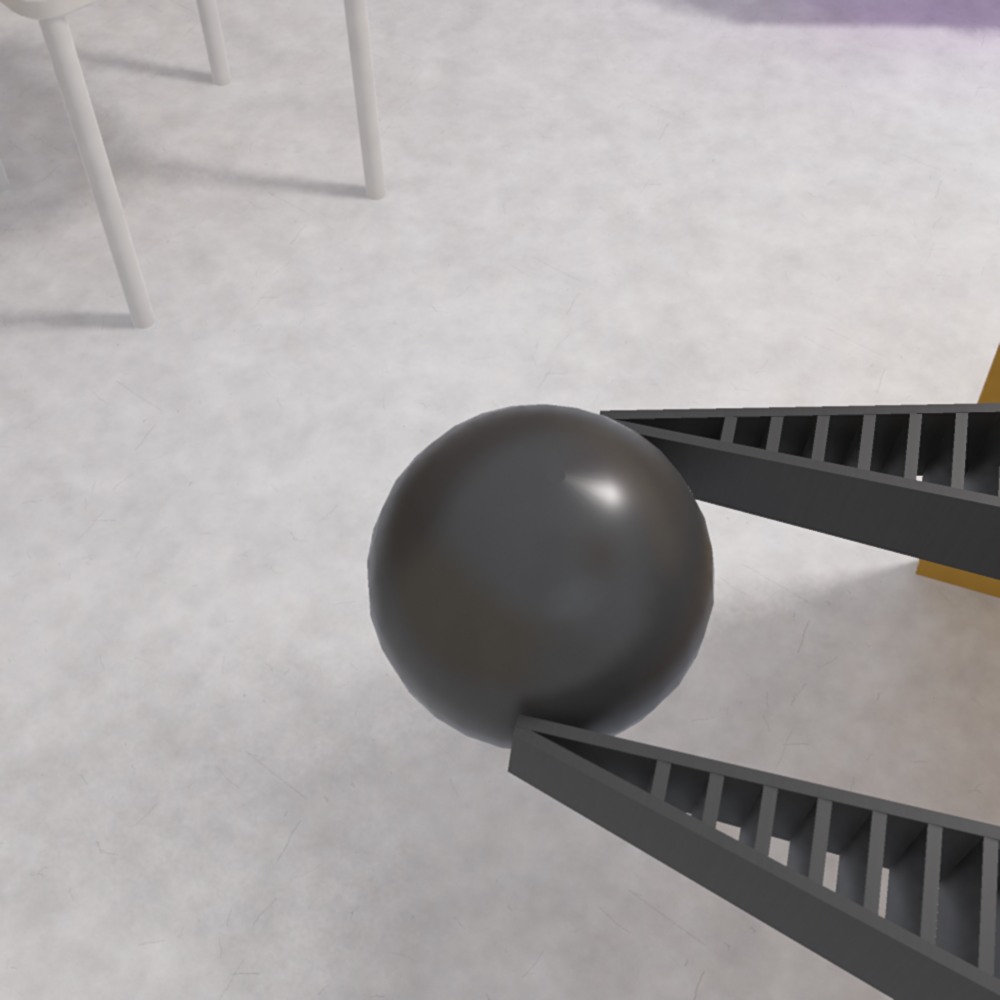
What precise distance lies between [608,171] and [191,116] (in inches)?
24.86

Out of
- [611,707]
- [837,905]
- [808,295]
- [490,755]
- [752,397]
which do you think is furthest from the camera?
[808,295]

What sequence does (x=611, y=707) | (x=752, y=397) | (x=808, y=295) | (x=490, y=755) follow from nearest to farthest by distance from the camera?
(x=611, y=707)
(x=490, y=755)
(x=752, y=397)
(x=808, y=295)

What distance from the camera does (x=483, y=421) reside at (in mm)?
247

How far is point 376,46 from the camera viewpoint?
2.108 m

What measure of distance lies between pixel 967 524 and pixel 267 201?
5.595 feet

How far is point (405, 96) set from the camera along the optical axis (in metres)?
2.020

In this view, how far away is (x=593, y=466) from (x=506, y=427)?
0.73 inches

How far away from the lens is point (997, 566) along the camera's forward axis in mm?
275

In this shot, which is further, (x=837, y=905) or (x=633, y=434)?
(x=633, y=434)

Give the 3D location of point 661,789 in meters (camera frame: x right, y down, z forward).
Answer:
(0.027, 0.049, 0.226)

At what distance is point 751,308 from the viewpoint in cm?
170.9

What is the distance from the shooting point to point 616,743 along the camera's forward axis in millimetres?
230

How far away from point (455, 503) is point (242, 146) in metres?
1.828

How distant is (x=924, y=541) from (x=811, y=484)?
28 millimetres

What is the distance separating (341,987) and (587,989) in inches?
8.44

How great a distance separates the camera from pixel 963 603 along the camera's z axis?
1414mm

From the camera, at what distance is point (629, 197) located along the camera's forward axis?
1857mm

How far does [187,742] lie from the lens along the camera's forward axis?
1326mm

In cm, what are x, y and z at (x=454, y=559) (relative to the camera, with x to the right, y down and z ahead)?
(-0.8, 1.0, 23.0)

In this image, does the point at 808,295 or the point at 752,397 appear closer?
the point at 752,397

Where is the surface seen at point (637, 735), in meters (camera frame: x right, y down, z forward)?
(0.136, 0.232, 1.322)

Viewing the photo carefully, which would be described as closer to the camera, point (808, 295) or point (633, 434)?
point (633, 434)
